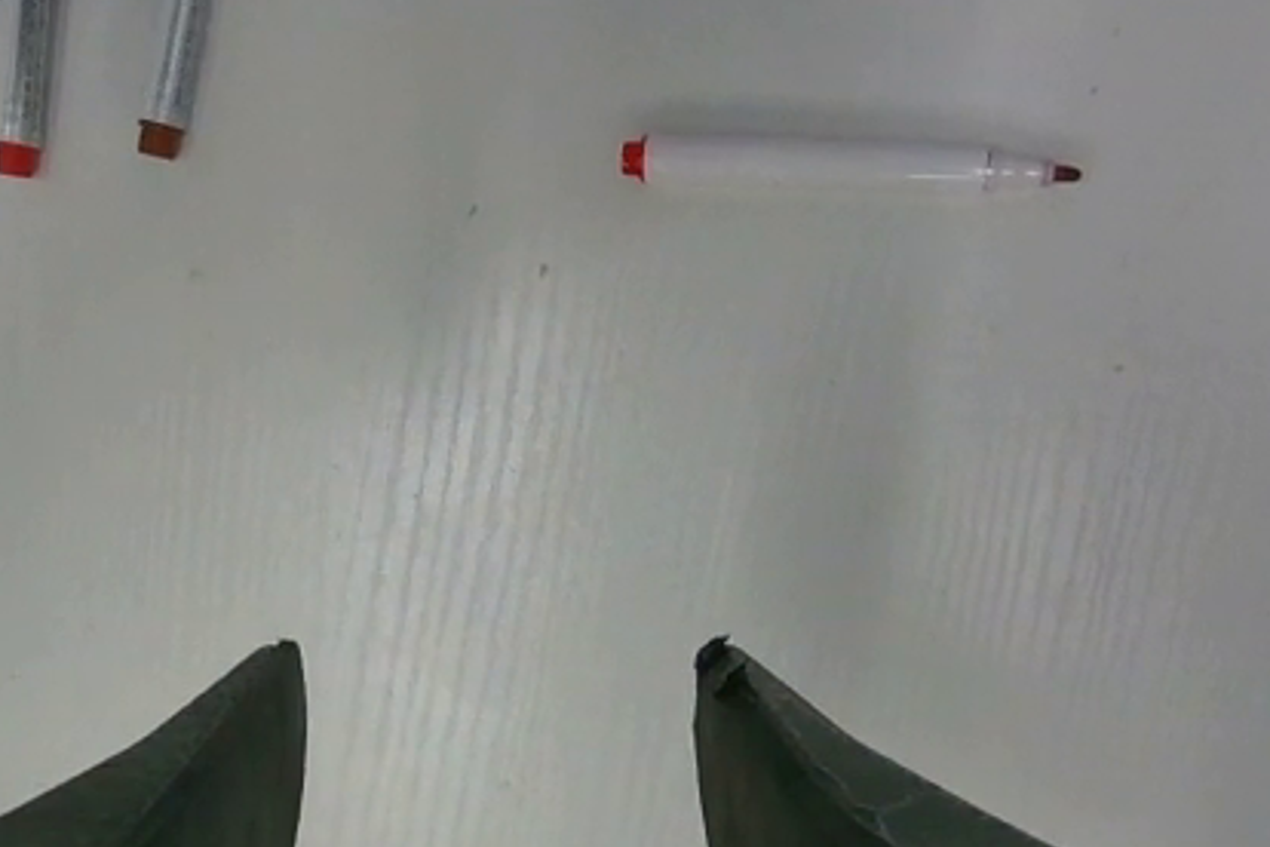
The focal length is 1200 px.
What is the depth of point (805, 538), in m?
0.25
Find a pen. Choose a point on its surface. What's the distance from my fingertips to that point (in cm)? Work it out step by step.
Where the fingertips would meet: at (497, 661), depth ~ 14.9 cm
Pen: at (673, 161), depth ~ 24.4 cm
Ahead = object depth - fingertip depth = 24.4 - 14.9 = 9.5 cm
Right of the fingertips ~ 3.5 cm
Down from the fingertips ~ -9.1 cm
Straight-line distance = sqrt(ahead**2 + right**2 + down**2) = sqrt(9.5**2 + 3.5**2 + (-9.1)**2) = 13.6 cm
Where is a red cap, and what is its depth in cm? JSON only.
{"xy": [16, 161], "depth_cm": 28.6}
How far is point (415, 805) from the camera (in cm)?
28.6
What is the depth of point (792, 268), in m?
0.25
